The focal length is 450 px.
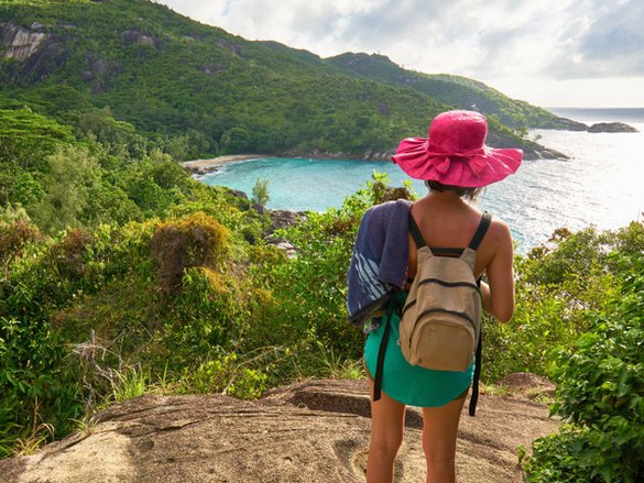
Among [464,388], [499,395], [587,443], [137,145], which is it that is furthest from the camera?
[137,145]

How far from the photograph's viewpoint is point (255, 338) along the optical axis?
272 inches

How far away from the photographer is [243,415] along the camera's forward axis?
12.2 feet

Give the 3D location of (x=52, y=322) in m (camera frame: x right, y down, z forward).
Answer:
(-4.41, 1.33, 6.78)

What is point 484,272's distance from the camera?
6.61 feet

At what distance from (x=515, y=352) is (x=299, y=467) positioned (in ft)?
15.7

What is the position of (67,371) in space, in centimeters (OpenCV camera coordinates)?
(-358, 182, 583)

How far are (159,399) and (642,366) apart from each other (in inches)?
137

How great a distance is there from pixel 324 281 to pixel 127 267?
11.9 ft

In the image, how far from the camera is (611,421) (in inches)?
89.4

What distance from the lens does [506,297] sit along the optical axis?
1.94 meters

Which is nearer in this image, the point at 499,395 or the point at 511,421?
the point at 511,421

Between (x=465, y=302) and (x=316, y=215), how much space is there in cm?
560

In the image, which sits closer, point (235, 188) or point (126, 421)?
point (126, 421)

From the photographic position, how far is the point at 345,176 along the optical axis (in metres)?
74.4

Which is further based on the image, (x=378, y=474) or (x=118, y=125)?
(x=118, y=125)

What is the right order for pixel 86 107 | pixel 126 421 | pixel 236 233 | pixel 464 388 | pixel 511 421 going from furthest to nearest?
pixel 86 107
pixel 236 233
pixel 511 421
pixel 126 421
pixel 464 388

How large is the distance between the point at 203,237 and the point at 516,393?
16.1 feet

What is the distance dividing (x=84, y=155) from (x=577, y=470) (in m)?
35.1

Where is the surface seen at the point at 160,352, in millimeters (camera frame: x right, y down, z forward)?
(-2356, 1610, 6212)

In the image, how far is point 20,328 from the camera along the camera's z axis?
6.46 m

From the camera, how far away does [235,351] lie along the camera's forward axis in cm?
654

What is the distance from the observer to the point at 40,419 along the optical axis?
5.02m
